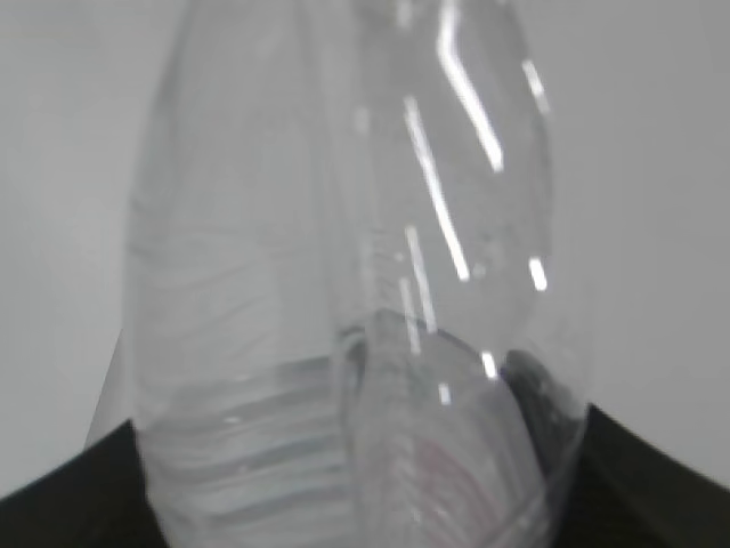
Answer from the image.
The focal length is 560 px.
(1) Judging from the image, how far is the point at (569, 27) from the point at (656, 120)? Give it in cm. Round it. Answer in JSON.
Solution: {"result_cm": 9}
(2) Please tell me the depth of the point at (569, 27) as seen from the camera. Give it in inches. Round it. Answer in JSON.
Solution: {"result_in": 15}
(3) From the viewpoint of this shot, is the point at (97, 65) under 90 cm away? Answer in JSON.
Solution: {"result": true}
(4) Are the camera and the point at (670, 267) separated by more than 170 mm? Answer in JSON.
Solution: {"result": true}
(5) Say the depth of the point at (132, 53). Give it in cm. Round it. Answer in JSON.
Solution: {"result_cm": 48}
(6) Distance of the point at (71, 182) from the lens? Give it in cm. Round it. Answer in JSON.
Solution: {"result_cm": 47}
